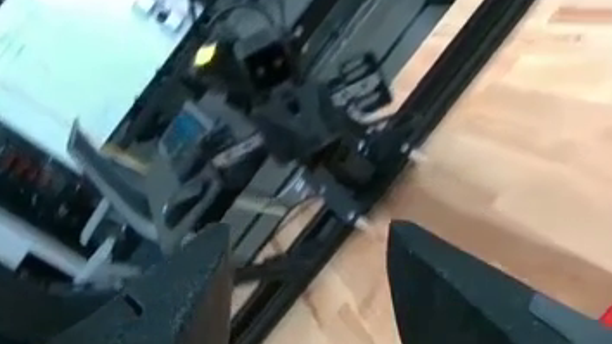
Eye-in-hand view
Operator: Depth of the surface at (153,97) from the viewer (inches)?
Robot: Approx. 130.2 inches.
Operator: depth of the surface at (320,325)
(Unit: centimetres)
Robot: Approx. 66.6 centimetres.
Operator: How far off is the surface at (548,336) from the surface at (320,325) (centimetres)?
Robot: Approx. 62.0 centimetres.
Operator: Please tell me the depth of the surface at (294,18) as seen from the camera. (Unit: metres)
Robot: Approx. 1.067 metres.
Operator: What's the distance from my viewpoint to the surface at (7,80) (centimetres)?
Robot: Approx. 309.3 centimetres.
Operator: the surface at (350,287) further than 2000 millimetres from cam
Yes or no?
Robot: No.
